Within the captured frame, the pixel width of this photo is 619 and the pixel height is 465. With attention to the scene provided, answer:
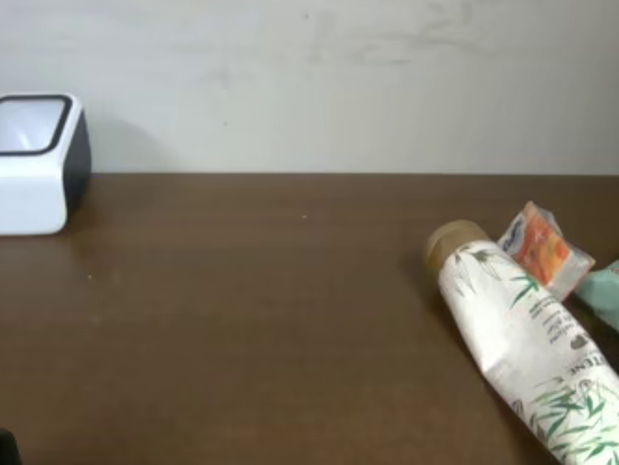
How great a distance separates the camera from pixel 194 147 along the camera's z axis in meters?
0.625

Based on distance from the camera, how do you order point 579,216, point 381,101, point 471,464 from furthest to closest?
point 381,101, point 579,216, point 471,464

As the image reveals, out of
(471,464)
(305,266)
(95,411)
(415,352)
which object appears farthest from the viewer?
(305,266)

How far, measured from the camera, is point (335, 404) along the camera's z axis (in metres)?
0.340

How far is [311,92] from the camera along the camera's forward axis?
0.595 meters

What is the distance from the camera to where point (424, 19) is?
22.10 inches

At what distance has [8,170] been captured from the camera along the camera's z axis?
0.490 meters

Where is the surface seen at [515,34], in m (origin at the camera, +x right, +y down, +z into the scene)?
(0.195, -0.186, 0.567)

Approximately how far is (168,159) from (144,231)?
13.3 centimetres

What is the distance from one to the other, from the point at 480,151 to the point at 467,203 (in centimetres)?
8.2

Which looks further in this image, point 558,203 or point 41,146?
point 558,203

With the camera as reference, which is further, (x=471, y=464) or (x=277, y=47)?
(x=277, y=47)

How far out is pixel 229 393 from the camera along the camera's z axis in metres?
0.348

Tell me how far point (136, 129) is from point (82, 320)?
0.867ft

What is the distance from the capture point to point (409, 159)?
0.629 metres

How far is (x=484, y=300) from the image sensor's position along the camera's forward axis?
1.219 feet

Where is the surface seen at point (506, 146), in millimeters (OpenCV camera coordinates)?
(204, -89, 622)

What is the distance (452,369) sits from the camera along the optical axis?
0.365 metres

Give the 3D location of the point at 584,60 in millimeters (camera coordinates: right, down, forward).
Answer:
(266, -166, 578)

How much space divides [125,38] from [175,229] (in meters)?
0.195

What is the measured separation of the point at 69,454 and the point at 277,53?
1.322 feet

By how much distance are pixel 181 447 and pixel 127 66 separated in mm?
400

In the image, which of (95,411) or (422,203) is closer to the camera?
(95,411)
